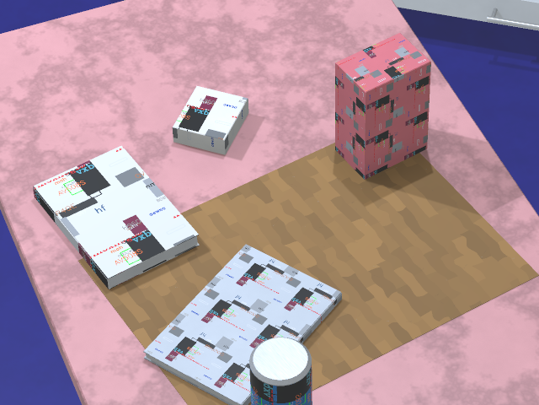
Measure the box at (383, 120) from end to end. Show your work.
True span ≈ 16.3 cm
Endpoints: (383, 40), (383, 170)
Span in pixels = 170 - 40 = 130 px
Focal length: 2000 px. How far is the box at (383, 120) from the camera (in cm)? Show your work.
Distance from the camera = focal length · true span / span in pixels = 2000 · 16.3 / 130 = 250.8 cm
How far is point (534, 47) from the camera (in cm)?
402.3
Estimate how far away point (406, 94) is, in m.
2.410
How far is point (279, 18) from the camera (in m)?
2.683
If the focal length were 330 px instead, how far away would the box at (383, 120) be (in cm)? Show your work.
Distance from the camera = focal length · true span / span in pixels = 330 · 16.3 / 130 = 41.4 cm
